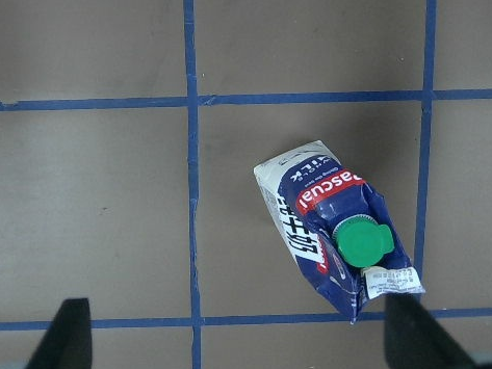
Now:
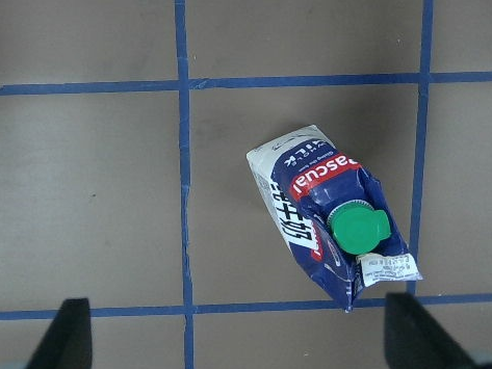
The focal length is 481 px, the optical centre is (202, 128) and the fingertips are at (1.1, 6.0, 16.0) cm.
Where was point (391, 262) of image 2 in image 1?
[395, 275]
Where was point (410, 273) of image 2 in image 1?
[413, 286]
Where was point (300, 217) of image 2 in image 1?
[306, 231]
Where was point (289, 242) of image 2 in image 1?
[296, 255]
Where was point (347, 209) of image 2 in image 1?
[352, 223]
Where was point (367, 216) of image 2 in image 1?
[371, 231]
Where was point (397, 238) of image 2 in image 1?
[401, 252]
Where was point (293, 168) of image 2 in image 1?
[300, 184]
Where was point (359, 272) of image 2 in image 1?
[363, 285]
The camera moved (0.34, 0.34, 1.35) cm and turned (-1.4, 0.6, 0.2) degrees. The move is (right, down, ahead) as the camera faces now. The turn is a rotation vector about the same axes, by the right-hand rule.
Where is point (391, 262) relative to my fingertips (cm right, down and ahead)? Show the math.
In image 1: (395, 275)
Lens distortion: small
Without the rotation = (395, 275) rotated by (1.4, -0.6, -0.2) degrees = (388, 261)
Parallax in x = 388 - 391 = -3 px, too small to triangulate
Depth ≈ 30.2 cm
Right of the camera = (x - centre x) * depth / focal length = (391 - 202) * 30.2 / 481 = 11.9 cm
Down from the camera = (y - centre y) * depth / focal length = (262 - 128) * 30.2 / 481 = 8.4 cm
From the fingertips = (right, down, depth) - fingertips = (11.9, 8.4, 30.2) - (1.1, 6.0, 16.0) = (10.8, 2.4, 14.2) cm
Between the fingers? no
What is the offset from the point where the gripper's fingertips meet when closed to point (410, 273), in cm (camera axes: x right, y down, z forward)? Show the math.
In image 1: (413, 286)
Lens distortion: small
Without the rotation = (413, 286) rotated by (1.4, -0.6, -0.2) degrees = (406, 272)
Parallax in x = 406 - 410 = -4 px, too small to triangulate
Depth ≈ 29.6 cm
Right of the camera = (x - centre x) * depth / focal length = (410 - 202) * 29.6 / 481 = 12.8 cm
Down from the camera = (y - centre y) * depth / focal length = (273 - 128) * 29.6 / 481 = 8.9 cm
From the fingertips = (right, down, depth) - fingertips = (12.8, 8.9, 29.6) - (1.1, 6.0, 16.0) = (11.7, 2.9, 13.6) cm
Between the fingers? no
